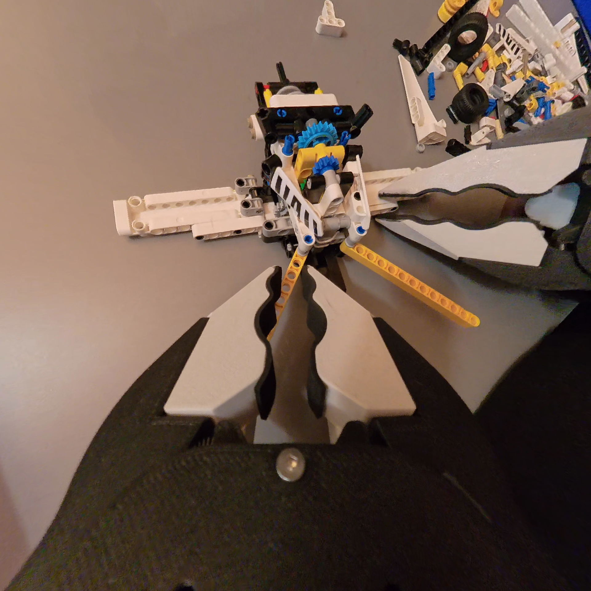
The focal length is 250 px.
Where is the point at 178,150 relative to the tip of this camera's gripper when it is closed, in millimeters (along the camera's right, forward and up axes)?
(-80, 17, 84)

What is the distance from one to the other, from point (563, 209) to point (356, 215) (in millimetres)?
126

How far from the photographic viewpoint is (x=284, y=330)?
17.2 centimetres

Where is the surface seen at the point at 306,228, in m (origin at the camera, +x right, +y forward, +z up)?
(0.006, 0.132, 0.036)

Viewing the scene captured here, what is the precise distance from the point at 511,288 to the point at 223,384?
269 mm

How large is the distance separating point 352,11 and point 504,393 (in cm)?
35.3

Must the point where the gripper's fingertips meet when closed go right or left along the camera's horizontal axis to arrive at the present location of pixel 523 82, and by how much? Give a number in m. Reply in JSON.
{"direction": "right", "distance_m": 0.226}

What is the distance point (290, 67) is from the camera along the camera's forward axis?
19.9 centimetres

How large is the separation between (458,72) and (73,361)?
387mm

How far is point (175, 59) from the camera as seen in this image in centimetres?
17.7

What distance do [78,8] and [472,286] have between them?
1.159 ft

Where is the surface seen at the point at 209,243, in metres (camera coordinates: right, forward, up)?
(-0.058, 0.167, 0.035)

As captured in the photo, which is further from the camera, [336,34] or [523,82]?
[523,82]

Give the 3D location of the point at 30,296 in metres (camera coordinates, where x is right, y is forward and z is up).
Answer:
(-0.149, 0.139, -0.001)

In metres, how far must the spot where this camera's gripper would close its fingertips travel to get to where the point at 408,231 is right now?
0.09

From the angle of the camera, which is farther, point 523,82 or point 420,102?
point 523,82

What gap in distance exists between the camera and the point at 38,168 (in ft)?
0.48

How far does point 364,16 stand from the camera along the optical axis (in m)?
0.22

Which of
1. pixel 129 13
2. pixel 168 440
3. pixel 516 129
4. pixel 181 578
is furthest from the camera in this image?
pixel 516 129

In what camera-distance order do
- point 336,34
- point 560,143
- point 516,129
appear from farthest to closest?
point 516,129
point 336,34
point 560,143

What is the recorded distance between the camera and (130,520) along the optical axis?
4.3 centimetres

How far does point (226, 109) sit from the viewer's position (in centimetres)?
18.1

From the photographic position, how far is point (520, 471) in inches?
6.55

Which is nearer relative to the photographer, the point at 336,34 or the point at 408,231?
the point at 408,231

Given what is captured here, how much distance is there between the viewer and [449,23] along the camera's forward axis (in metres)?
0.23

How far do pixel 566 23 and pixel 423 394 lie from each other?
472 mm

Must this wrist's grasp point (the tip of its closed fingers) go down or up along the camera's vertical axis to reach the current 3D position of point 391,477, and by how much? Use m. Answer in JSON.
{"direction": "down", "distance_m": 0.050}
